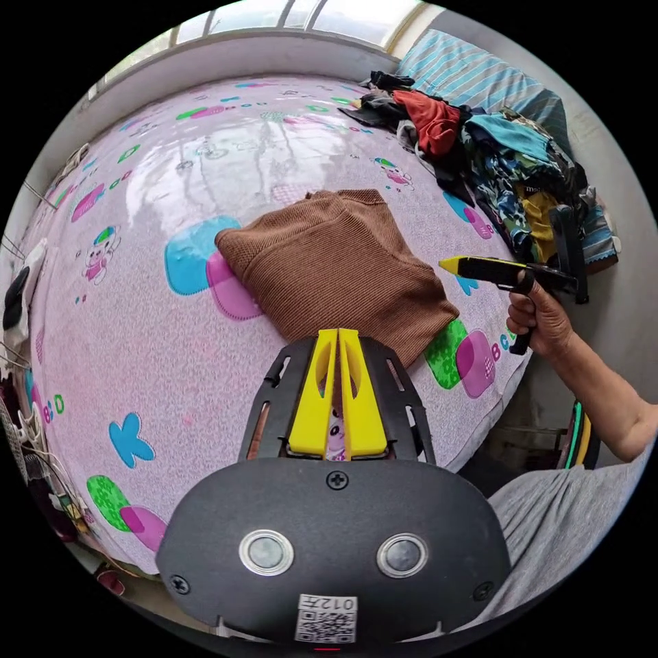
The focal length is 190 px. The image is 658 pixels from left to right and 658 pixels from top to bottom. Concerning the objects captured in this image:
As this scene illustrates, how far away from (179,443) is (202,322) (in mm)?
168

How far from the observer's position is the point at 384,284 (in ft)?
0.838

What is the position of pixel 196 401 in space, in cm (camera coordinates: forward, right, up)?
(20.4, -17.2, -8.6)

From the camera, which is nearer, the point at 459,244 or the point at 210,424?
the point at 210,424

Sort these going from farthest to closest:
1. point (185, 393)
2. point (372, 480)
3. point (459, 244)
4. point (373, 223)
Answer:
point (459, 244)
point (373, 223)
point (185, 393)
point (372, 480)

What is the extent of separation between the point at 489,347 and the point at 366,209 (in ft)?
1.280

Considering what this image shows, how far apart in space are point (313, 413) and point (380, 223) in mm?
312

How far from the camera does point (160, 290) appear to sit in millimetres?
212

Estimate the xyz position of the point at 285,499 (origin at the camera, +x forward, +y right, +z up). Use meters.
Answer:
(0.042, -0.013, -0.046)

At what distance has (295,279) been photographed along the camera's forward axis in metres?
0.219

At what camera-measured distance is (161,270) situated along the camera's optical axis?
216 mm

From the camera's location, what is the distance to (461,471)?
279 millimetres

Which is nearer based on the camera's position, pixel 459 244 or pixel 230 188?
pixel 230 188

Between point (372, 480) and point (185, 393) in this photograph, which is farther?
point (185, 393)

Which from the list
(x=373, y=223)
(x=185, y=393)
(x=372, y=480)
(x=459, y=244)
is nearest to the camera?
(x=372, y=480)

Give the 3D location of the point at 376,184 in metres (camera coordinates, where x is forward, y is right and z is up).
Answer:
(0.363, 0.107, 0.350)

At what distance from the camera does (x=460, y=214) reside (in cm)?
44.5

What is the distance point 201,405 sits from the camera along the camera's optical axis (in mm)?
205

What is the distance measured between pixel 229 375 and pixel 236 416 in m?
0.052

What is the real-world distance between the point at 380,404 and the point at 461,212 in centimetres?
68.1

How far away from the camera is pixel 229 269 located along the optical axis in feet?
0.806

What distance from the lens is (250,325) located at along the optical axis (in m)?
0.240

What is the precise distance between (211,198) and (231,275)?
17.9 cm
